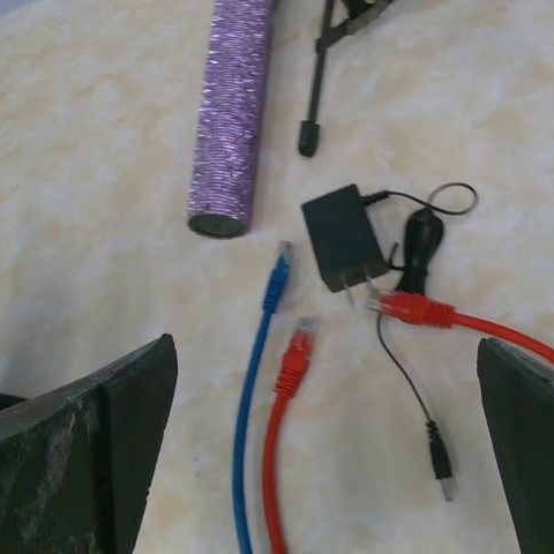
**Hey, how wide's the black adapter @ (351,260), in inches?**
1.3 in wide.

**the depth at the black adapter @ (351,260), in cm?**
It's about 26.3 cm away.

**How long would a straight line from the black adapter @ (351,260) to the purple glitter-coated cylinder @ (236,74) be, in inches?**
6.2 in

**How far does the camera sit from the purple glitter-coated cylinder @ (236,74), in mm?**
The camera is 324 mm from the purple glitter-coated cylinder @ (236,74).

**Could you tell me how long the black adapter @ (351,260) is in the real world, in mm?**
53 mm or so.

